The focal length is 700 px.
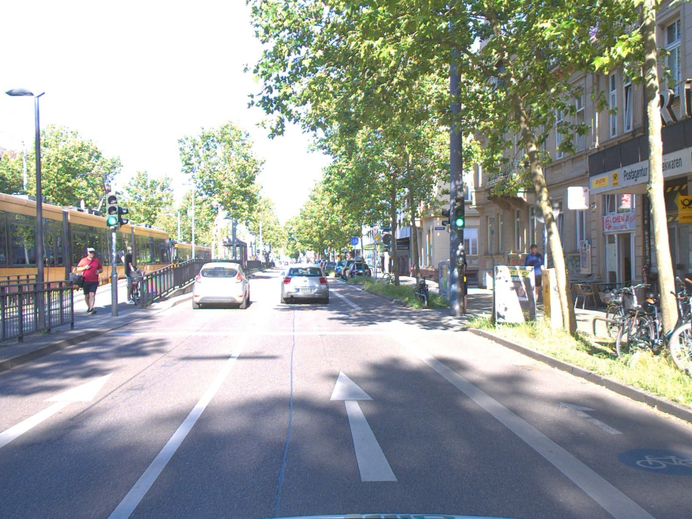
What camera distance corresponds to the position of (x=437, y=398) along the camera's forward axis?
7747mm

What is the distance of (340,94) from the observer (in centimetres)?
1505

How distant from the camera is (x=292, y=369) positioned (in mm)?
10071

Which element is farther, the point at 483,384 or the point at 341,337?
the point at 341,337

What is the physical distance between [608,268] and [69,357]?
1764cm

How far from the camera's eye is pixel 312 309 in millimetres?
23818

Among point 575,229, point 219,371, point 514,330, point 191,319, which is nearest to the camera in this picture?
point 219,371

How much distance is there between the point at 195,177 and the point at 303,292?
2792 cm

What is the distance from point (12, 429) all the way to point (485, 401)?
4.64 metres

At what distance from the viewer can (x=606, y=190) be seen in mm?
18717

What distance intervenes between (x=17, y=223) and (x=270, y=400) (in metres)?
16.8

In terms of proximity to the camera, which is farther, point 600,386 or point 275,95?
point 275,95

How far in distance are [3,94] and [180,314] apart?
9227 millimetres

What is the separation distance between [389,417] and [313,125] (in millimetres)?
8235

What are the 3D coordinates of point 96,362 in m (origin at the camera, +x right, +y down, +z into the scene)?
(-3.80, 1.49, 10.73)

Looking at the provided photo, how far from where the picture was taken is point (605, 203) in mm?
22999

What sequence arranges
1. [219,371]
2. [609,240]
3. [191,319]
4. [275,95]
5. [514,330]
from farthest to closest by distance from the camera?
[609,240]
[191,319]
[514,330]
[275,95]
[219,371]

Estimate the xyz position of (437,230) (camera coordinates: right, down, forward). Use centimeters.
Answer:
(664, -203, 5072)

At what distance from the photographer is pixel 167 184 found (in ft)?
264

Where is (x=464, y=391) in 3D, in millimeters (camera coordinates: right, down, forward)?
(1401, 1491, 8245)

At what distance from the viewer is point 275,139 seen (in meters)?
13.9

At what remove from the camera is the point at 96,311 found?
1932 cm

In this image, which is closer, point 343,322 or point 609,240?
point 343,322
